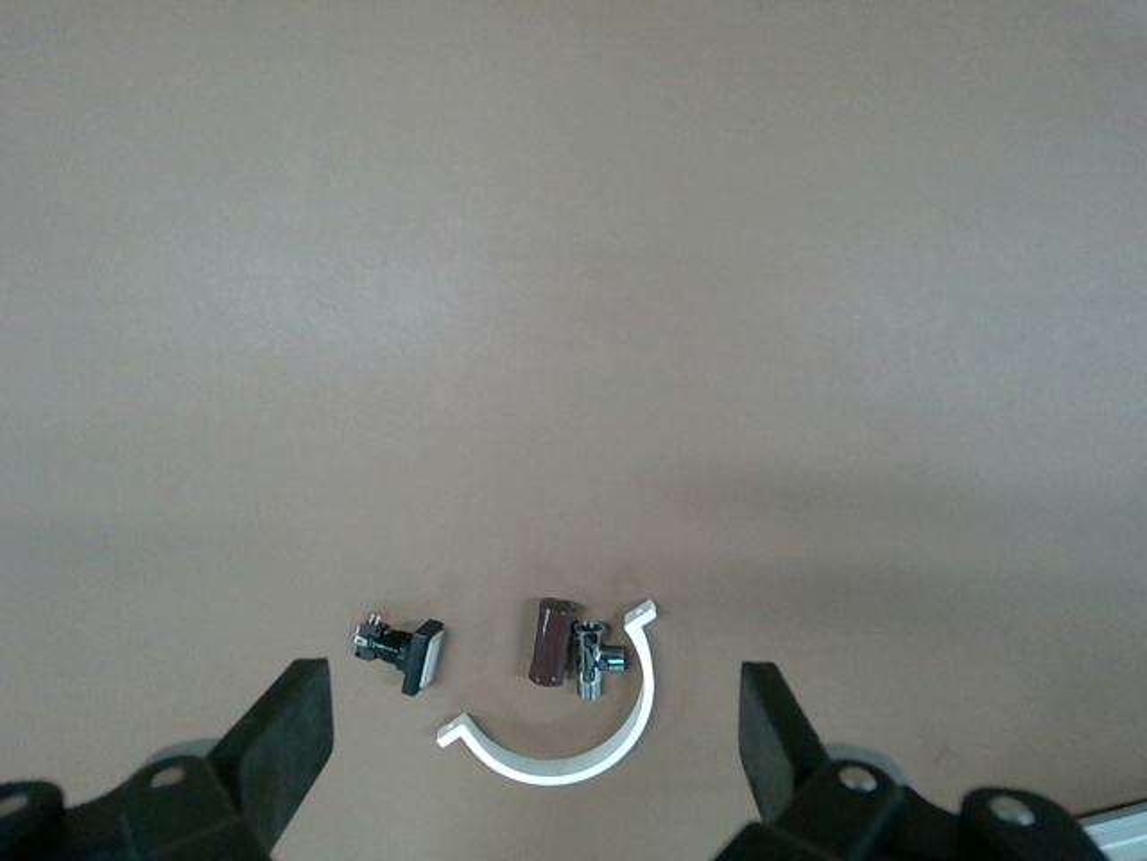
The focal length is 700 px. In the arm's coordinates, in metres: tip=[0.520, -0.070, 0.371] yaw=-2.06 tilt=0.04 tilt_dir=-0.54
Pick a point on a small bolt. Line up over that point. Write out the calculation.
Small bolt: at (1009, 808)
Where the gripper would land: (566, 495)
Gap right in the picture ≈ 0.074 m
Gap up in the picture ≈ 0.010 m (measured parallel to the ground, though from here the point appears below the landing spot)
Picture right, in the arm's axes = (cos(yaw), sin(yaw)) = (cos(-2.06), sin(-2.06)) = (-0.470, -0.883)
Picture up, in the arm's axes = (-sin(yaw), cos(yaw)) = (0.883, -0.470)
Move = gap right · picture right + gap up · picture up = 0.074 · (-0.470, -0.883) + 0.010 · (0.883, -0.470) = (-0.026, -0.070) m
New position = tip + move = (0.520, -0.070) + (-0.026, -0.070) = (0.494, -0.140) m
Distance to move = √((-0.026)² + (-0.070)²) = 0.075 m
Lined up before the move (within 0.02 m)? 0.075 ≥ 0.02, so no
